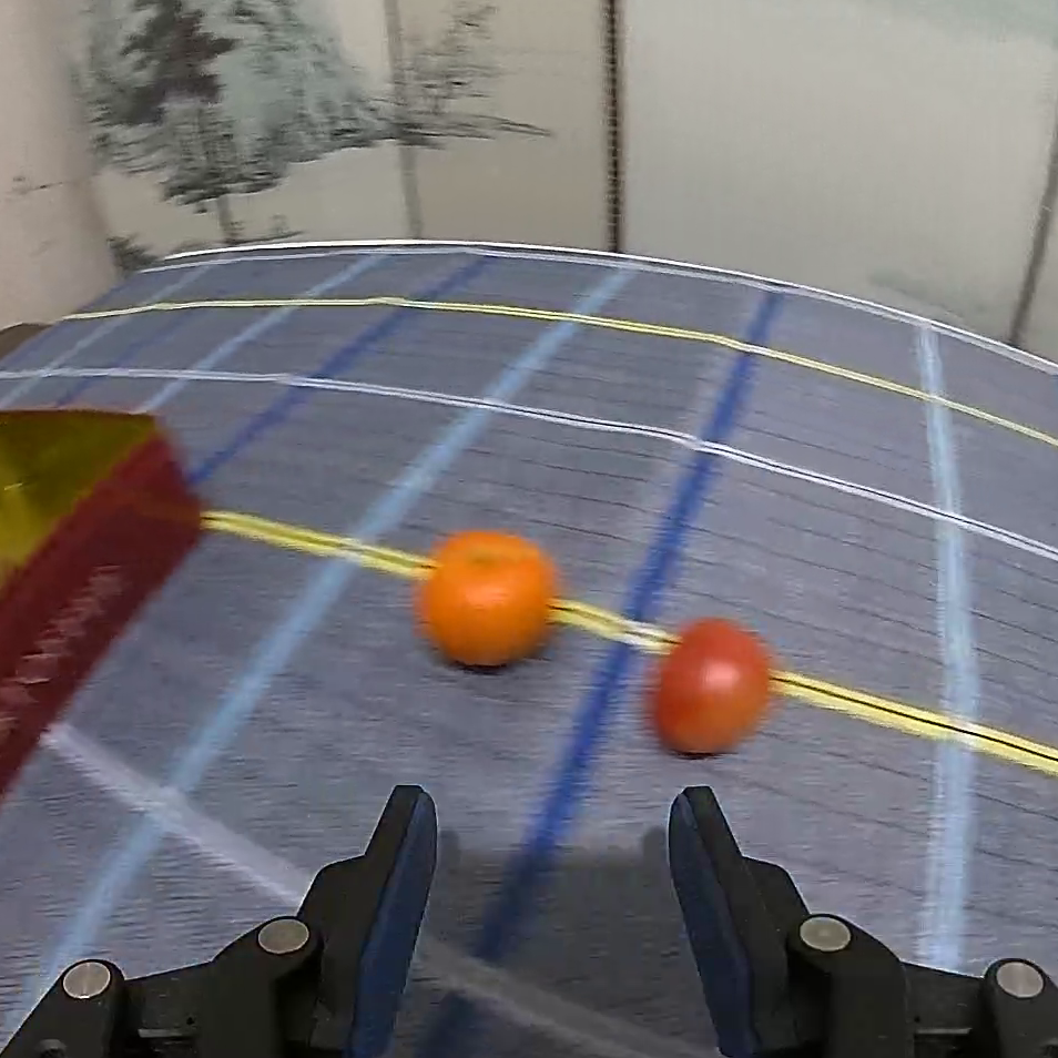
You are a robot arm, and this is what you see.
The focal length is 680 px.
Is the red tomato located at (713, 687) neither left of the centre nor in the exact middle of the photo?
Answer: yes
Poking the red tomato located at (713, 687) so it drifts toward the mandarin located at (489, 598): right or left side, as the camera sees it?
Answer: right
